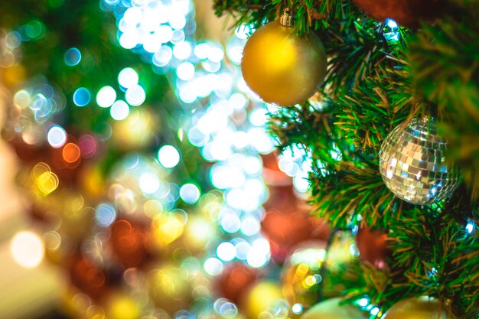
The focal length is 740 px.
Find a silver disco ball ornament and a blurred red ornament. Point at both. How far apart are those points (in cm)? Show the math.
Silver disco ball ornament: pixel (417, 163), depth ≈ 50.5 cm
Blurred red ornament: pixel (291, 230), depth ≈ 97.4 cm
Gap in the image plane ≈ 10.5 cm
Depth gap = 97.4 − 50.5 = 46.9 cm
Distance = √(gap in the image plane² + depth gap²) = √(10.5² + 46.9²) = 48.1 cm
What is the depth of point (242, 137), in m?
0.950
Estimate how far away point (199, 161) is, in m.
0.964
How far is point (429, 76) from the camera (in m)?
0.450
